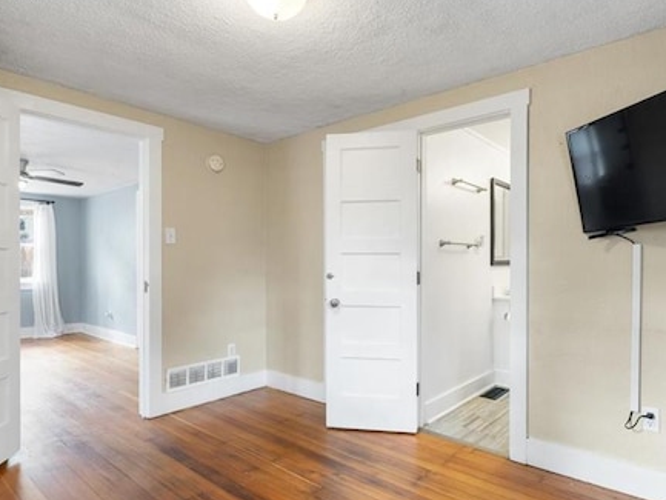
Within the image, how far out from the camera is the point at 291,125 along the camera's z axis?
3.42m

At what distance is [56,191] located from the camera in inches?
270

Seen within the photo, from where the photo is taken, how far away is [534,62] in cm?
226

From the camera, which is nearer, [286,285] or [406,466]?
[406,466]

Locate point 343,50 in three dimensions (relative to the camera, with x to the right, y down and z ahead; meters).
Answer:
(0.07, -1.05, 2.20)

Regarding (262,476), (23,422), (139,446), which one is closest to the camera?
(262,476)

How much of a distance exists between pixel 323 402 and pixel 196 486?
4.63ft

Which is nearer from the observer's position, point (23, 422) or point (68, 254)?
point (23, 422)

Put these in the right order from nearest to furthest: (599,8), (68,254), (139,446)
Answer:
1. (599,8)
2. (139,446)
3. (68,254)

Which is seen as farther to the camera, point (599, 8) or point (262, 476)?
point (262, 476)

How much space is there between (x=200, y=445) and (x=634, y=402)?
2.46 m

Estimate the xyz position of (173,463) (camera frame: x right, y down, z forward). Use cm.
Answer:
(-90, 122, 233)

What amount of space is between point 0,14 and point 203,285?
204cm

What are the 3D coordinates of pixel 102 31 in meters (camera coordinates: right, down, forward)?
(-1.11, -1.05, 2.10)

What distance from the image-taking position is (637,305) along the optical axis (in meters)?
1.90

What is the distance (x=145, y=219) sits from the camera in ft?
10.3

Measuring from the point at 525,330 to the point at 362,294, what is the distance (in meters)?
1.07

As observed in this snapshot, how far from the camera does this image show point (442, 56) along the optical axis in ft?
7.34

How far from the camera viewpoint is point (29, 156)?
4.62 metres

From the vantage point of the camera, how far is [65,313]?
23.7 feet

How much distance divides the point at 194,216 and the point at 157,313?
2.70ft

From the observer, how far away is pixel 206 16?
1941 millimetres

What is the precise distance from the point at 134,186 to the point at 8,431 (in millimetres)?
4494
